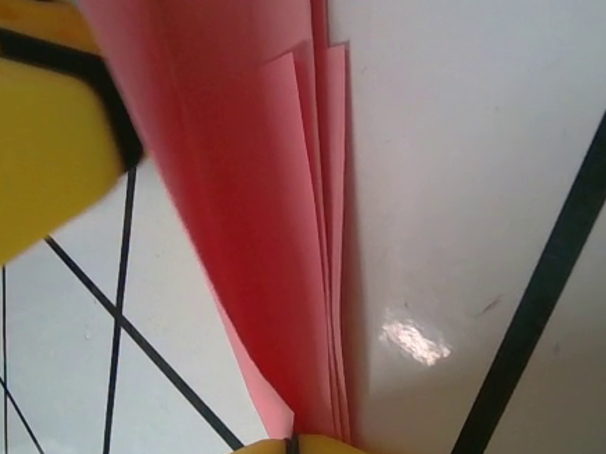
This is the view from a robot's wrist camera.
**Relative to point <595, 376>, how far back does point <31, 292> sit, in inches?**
5.5 in more distance.

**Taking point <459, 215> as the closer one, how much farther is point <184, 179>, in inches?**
I'd say 1.2 in.

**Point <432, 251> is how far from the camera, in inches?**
3.0 in, roughly.

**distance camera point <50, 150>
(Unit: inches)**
It's roughly 2.6 in from the lens.

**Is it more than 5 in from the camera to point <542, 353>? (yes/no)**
No

